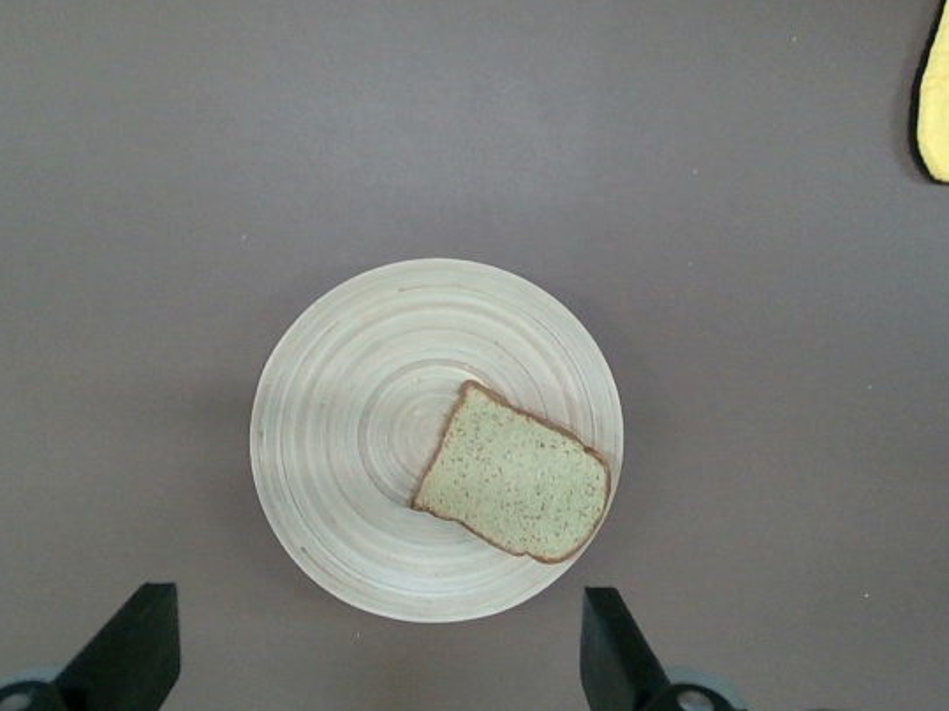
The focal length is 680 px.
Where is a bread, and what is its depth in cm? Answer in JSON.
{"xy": [513, 493], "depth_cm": 54.8}
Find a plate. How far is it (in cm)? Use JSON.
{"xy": [331, 440], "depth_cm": 56.5}
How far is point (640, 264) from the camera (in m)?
0.57
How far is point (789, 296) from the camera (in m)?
0.57
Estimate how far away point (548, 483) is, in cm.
54.3
